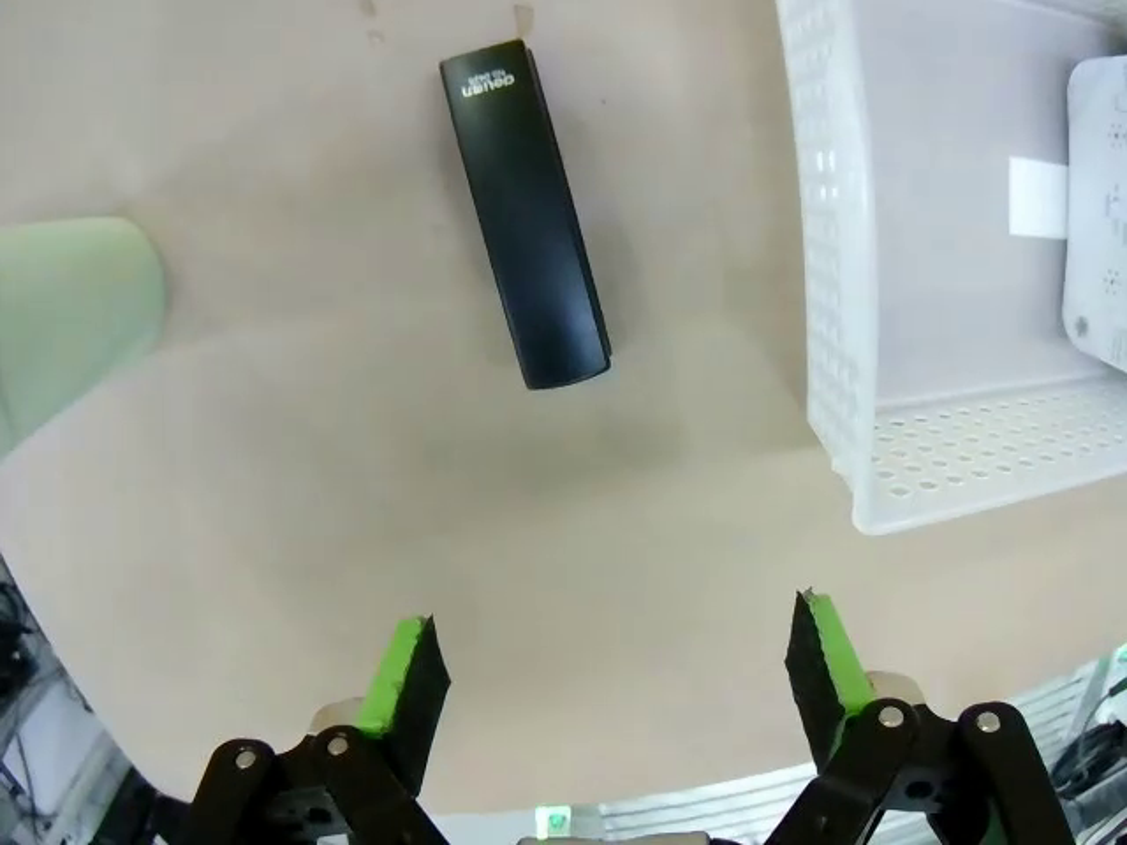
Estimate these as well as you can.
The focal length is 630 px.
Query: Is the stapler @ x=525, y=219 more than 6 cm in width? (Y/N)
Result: N.
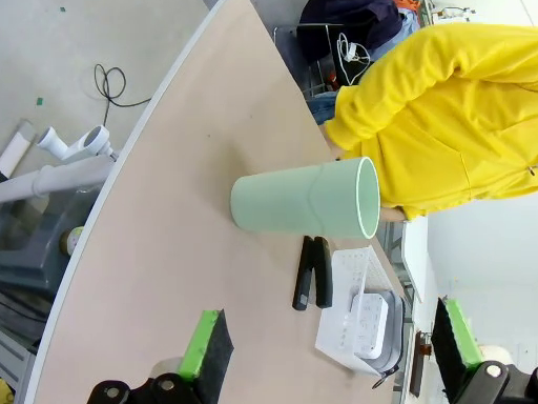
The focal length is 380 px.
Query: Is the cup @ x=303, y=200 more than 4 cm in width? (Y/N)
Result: Y.
